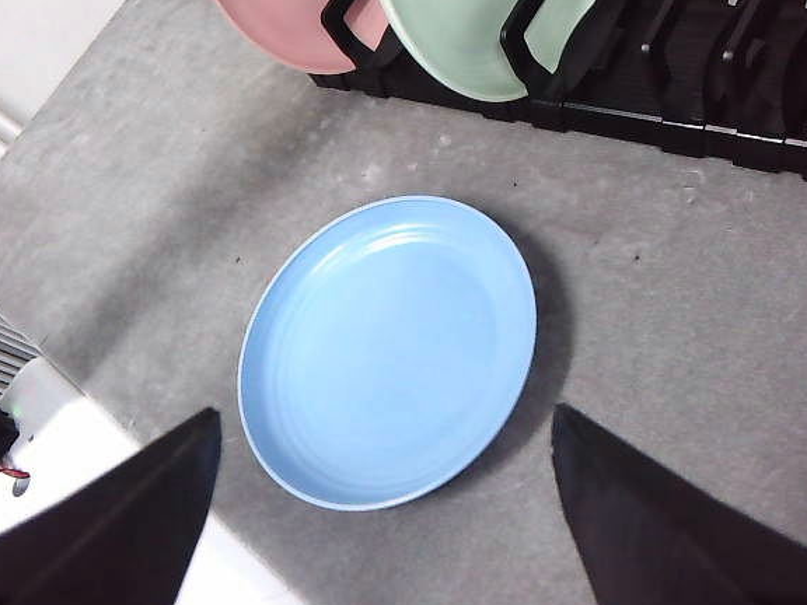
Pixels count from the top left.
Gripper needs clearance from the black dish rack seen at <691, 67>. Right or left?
left
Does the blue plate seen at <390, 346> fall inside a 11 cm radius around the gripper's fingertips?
no
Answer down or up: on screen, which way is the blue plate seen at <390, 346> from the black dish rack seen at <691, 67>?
down
